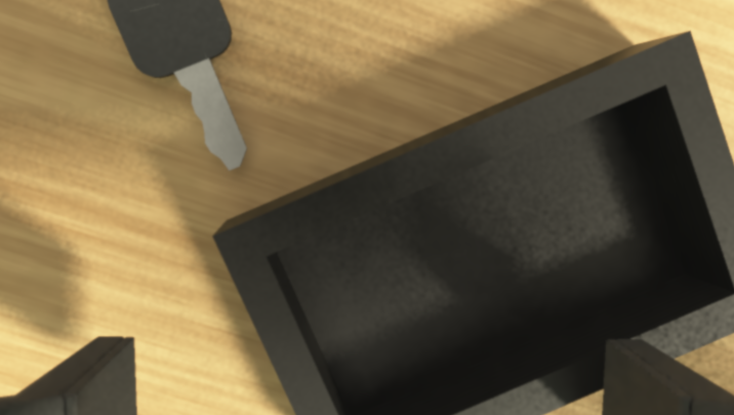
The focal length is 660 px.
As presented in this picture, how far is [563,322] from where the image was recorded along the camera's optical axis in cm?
15.2

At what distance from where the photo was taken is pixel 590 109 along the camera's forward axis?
128 mm

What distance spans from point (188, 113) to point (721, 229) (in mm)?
113

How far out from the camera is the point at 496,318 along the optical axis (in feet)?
0.495

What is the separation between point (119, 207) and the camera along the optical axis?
0.143 metres

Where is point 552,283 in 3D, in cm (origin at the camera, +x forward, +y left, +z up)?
(15.1, -4.2, -1.7)

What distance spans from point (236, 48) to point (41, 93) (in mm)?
43

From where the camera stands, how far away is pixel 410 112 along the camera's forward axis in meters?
0.147

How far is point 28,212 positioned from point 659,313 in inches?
5.42

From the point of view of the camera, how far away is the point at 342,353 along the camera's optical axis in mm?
149

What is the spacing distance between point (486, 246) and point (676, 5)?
6.8 cm

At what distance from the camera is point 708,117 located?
130 millimetres

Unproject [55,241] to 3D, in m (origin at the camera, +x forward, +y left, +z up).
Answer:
(0.143, 0.069, -0.007)

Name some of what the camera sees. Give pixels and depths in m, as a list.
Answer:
- tray (502,260): 0.149 m
- key (181,46): 0.138 m

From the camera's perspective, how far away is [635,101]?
0.143 m
